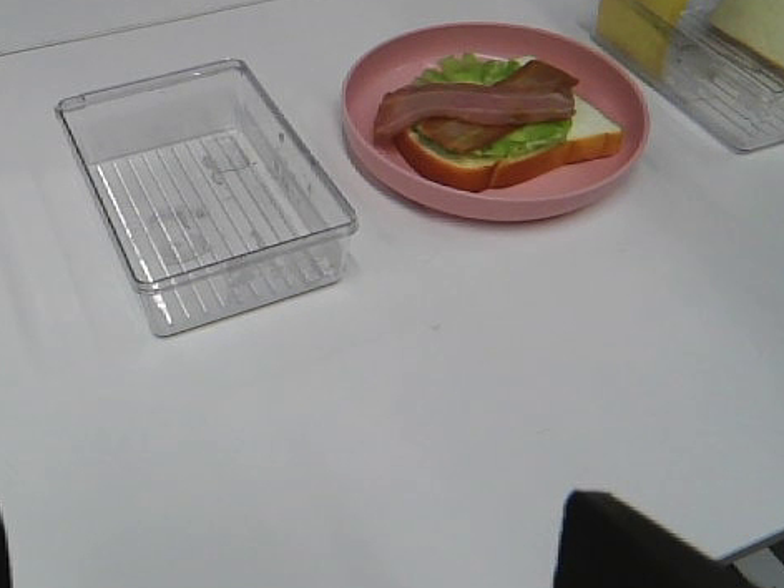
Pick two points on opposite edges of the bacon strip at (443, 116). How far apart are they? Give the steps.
Actual size ≈ 13.6 cm
Opposite edges: (374, 130), (570, 91)
Apparent size = √((570 − 374)² + (130 − 91)²) = 200 px
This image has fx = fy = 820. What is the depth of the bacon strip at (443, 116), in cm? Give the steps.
Depth = focal length × actual size ÷ apparent size = 820 × 13.6 ÷ 200 = 55.8 cm
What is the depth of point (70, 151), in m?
0.587
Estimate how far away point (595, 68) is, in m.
0.601
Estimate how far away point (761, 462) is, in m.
0.417
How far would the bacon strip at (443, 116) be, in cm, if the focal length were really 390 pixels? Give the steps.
Depth = focal length × actual size ÷ apparent size = 390 × 13.6 ÷ 200 = 26.5 cm
